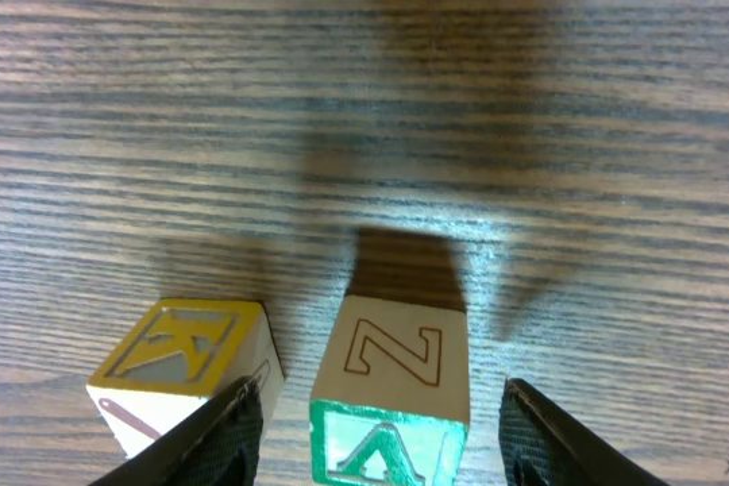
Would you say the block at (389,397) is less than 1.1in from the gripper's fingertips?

Yes.

